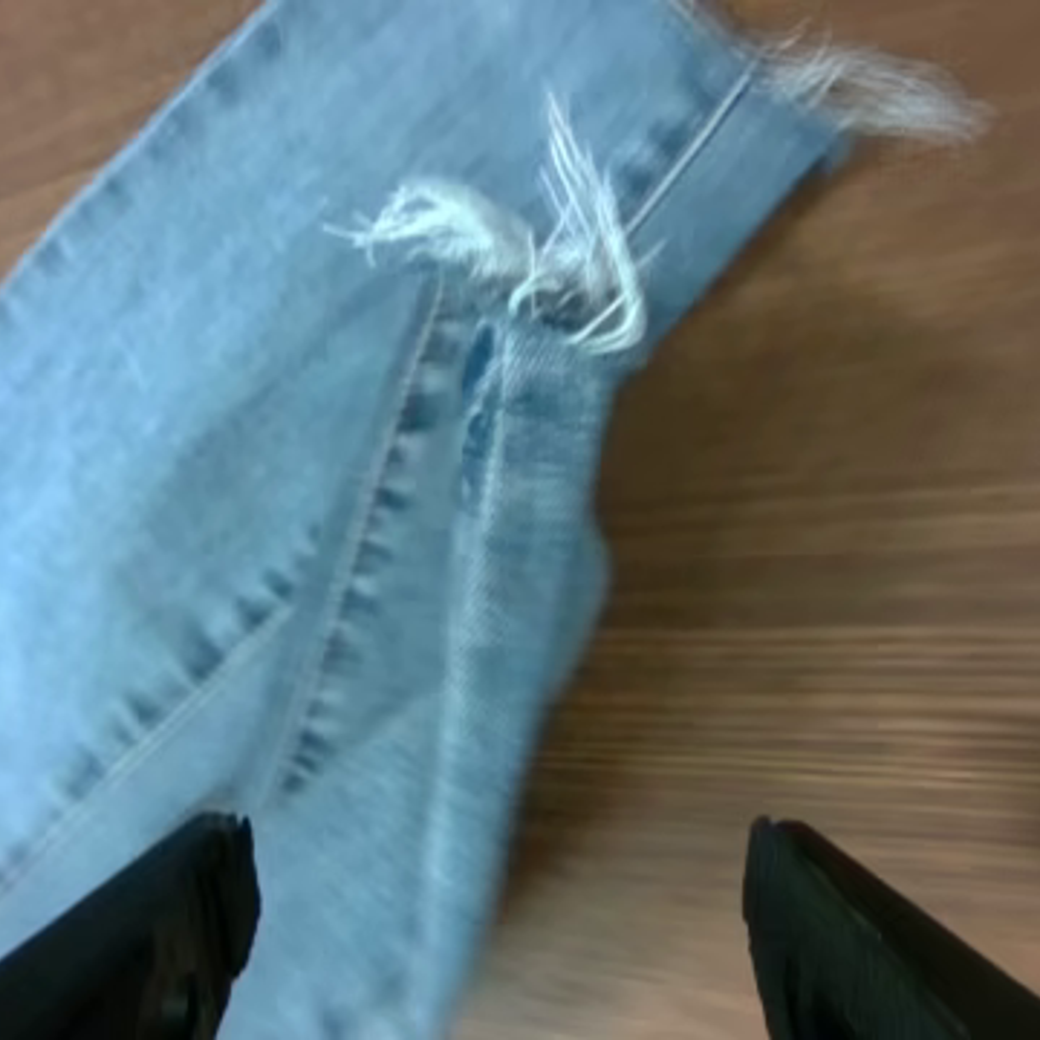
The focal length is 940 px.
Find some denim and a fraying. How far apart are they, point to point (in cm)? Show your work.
Denim: pixel (183, 579), depth ≈ 24.0 cm
Fraying: pixel (876, 91), depth ≈ 17.6 cm
Offset across the image ≈ 18.0 cm
Depth offset = 24.0 - 17.6 = 6.4 cm
Distance = √(offset across the image² + depth offset²) = √(18.0² + 6.4²) = 19.1 cm
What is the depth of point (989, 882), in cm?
16.0
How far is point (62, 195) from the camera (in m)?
0.268
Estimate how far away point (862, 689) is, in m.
0.171
